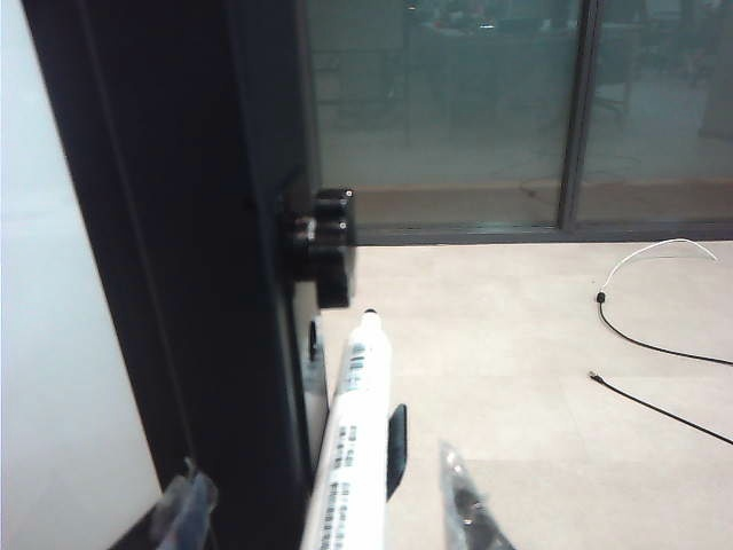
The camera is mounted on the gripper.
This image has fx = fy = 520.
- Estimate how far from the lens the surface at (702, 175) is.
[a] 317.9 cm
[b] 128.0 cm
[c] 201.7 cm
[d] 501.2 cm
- [c]
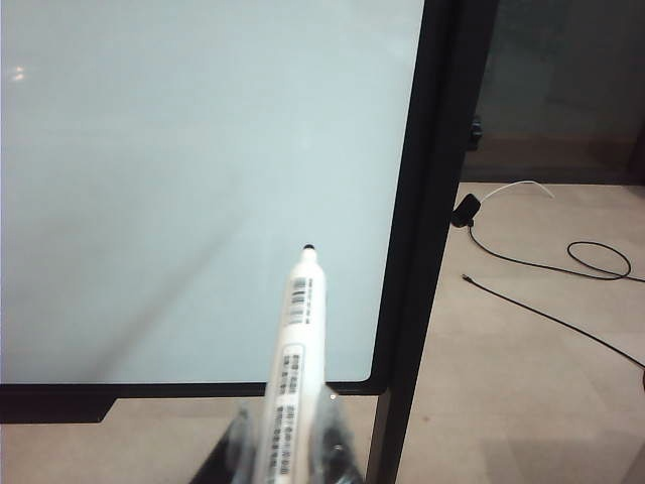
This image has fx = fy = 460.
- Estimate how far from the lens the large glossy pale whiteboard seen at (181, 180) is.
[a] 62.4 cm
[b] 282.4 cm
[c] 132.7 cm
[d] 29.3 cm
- [d]
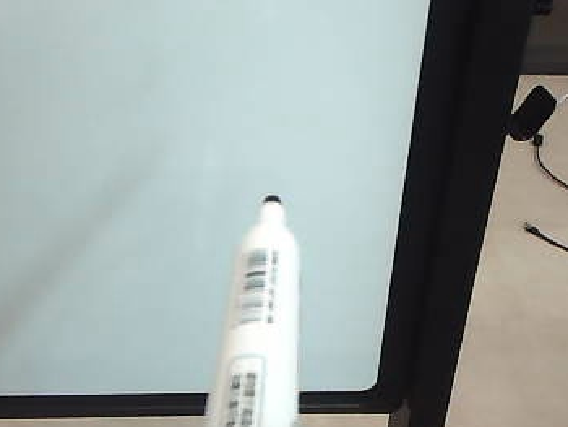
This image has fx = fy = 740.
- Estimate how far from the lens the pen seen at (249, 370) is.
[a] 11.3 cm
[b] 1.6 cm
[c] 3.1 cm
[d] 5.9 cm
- [a]
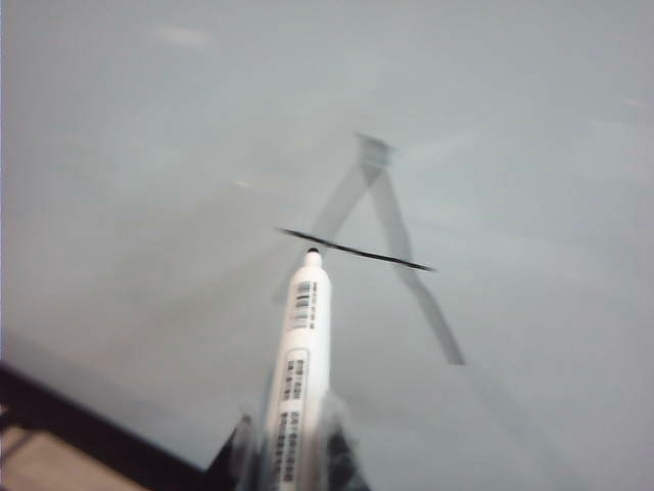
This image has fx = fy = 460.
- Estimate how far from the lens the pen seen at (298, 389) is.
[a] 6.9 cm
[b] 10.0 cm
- [b]
